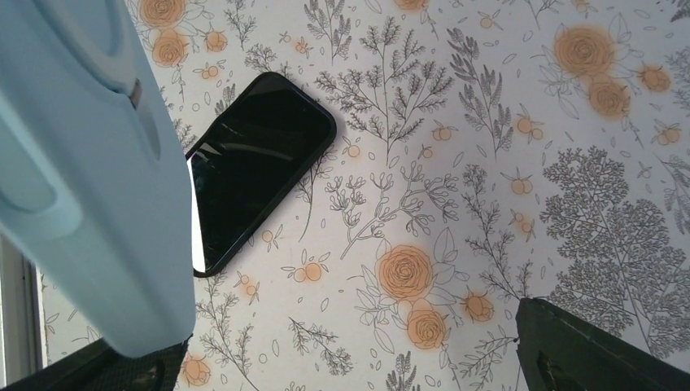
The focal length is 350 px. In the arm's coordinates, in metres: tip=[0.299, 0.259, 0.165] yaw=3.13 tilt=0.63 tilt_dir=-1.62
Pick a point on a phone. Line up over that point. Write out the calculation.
Phone: pixel (262, 144)
Where the gripper would land: (351, 287)
Gap right in the picture: about -0.064 m
Gap up in the picture: about 0.102 m
Picture right, in the arm's axes = (cos(yaw), sin(yaw)) = (cos(3.13), sin(3.13)) = (-1.000, 0.012)
Picture up, in the arm's axes = (-sin(yaw), cos(yaw)) = (-0.012, -1.000)
Move = gap right * picture right + gap up * picture up = -0.064 * (-1.000, 0.012) + 0.102 * (-0.012, -1.000) = (0.063, -0.103) m
New position = tip + move = (0.299, 0.259) + (0.063, -0.103) = (0.362, 0.156) m
Length of the move = sqrt(0.063^2 + (-0.103)^2) = 0.121 m
Lined up to begin with (within 0.02 m)? 0.121 >= 0.02, so no
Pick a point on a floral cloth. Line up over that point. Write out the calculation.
Floral cloth: pixel (492, 193)
Where the gripper would land: (351, 287)
Gap right in the picture: about 0.103 m
Gap up in the picture: about 0.067 m
Picture right, in the arm's axes = (cos(yaw), sin(yaw)) = (cos(3.13), sin(3.13)) = (-1.000, 0.012)
Picture up, in the arm's axes = (-sin(yaw), cos(yaw)) = (-0.012, -1.000)
Move = gap right * picture right + gap up * picture up = 0.103 * (-1.000, 0.012) + 0.067 * (-0.012, -1.000) = (-0.104, -0.066) m
New position = tip + move = (0.299, 0.259) + (-0.104, -0.066) = (0.195, 0.193) m
Length of the move = sqrt((-0.104)^2 + (-0.066)^2) = 0.123 m
Lined up to begin with (within 0.02 m)? 0.123 >= 0.02, so no
